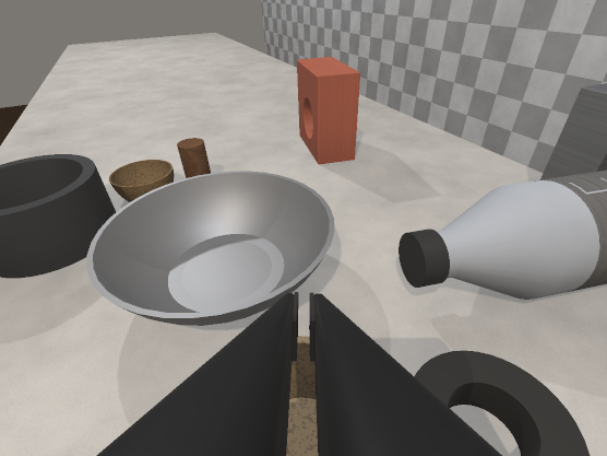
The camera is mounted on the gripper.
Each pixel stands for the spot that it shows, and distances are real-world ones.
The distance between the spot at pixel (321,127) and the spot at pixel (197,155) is 12.1cm.
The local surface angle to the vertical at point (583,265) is 13 degrees.
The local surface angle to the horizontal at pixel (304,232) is 50 degrees.
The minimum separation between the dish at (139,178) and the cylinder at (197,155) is 0.9cm.
